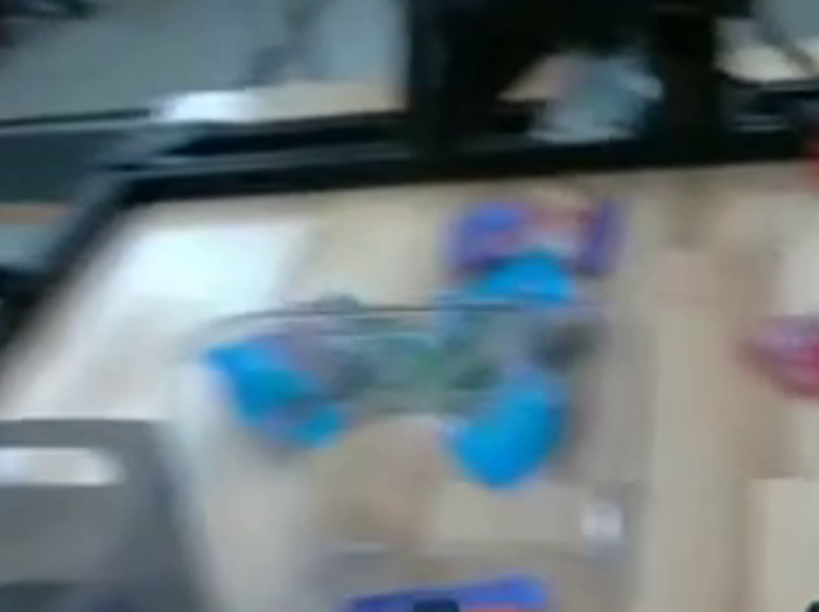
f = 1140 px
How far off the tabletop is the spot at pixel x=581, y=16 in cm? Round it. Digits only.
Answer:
18
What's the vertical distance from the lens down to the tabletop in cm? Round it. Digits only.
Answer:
31
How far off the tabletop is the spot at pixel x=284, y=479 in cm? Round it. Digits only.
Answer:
0
